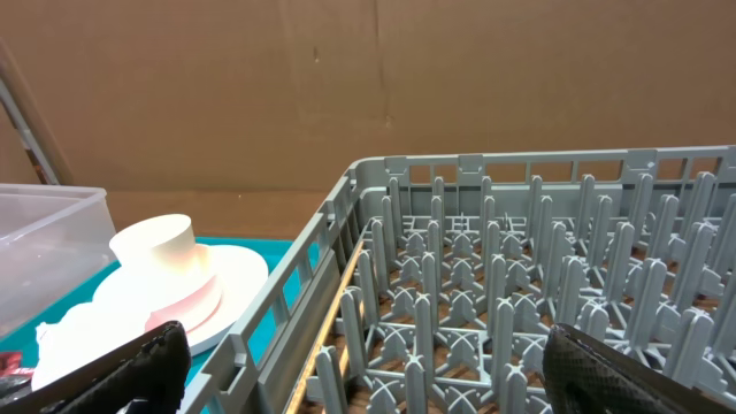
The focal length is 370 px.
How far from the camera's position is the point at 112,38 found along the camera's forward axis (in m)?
0.661

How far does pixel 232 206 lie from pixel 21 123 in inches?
23.56

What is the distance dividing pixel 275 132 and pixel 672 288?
0.573 meters

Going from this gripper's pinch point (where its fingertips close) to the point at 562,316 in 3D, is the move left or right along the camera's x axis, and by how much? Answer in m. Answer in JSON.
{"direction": "right", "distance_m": 0.153}

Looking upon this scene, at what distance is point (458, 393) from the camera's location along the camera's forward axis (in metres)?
0.248

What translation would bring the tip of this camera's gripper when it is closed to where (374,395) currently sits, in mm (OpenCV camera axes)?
(7, 95, 161)

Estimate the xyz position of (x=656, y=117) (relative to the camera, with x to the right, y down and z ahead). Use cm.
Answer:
(38.0, -11.4, 48.2)

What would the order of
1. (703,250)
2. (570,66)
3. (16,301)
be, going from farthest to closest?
(570,66) > (16,301) > (703,250)

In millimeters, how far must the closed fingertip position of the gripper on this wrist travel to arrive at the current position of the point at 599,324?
192

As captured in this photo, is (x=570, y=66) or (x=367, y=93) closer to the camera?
(x=570, y=66)

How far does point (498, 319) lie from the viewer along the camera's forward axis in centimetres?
23.7

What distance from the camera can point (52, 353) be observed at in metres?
0.293

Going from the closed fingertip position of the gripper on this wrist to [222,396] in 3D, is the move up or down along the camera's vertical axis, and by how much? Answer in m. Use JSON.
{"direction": "down", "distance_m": 0.072}

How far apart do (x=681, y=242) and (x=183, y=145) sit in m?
0.766

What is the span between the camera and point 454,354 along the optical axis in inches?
11.45

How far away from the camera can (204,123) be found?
682mm

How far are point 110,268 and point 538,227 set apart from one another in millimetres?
525

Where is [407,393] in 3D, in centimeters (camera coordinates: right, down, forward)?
(2.6, 11.3, 22.3)

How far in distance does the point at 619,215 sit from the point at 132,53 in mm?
800

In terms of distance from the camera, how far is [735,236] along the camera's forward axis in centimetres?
33.7

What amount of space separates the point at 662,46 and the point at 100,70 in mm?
901

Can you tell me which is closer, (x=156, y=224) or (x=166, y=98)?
(x=156, y=224)

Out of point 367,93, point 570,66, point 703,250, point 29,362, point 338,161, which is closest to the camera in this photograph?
point 703,250

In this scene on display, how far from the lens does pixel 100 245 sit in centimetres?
48.7

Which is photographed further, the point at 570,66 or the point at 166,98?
the point at 166,98

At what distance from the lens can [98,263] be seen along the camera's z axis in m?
0.488

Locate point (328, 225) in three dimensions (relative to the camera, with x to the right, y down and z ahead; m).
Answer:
(-0.038, 0.021, 0.386)
